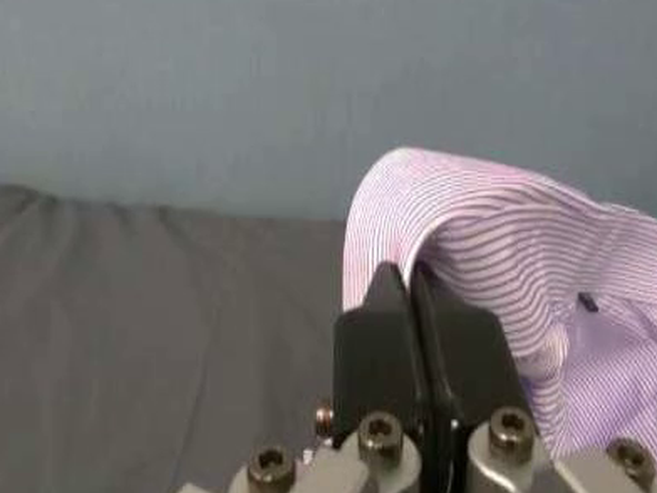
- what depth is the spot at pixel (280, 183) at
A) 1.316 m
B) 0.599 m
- B
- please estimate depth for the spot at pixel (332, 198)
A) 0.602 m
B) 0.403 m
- A
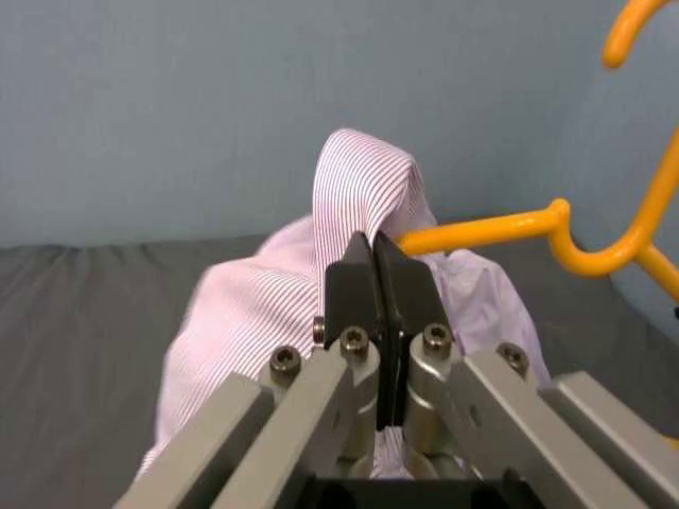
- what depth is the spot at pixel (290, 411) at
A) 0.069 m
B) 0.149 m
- A
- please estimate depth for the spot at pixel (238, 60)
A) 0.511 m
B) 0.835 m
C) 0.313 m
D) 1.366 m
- A
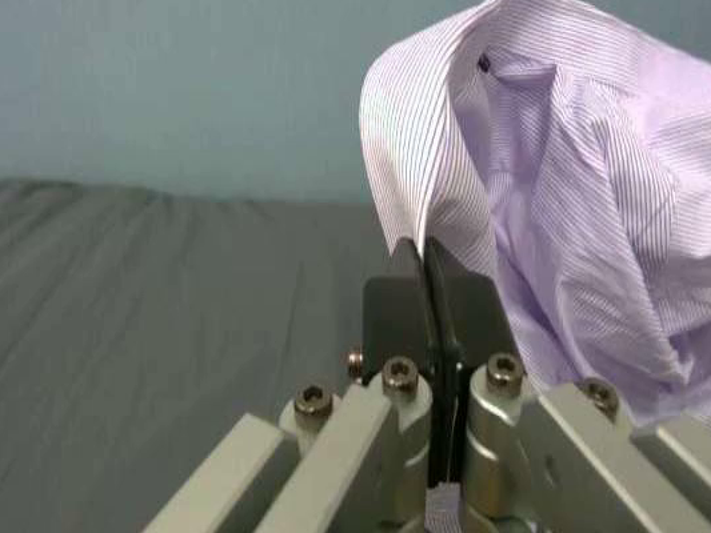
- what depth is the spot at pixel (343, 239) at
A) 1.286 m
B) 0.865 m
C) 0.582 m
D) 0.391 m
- C
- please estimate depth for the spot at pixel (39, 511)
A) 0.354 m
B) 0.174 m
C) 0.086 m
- A
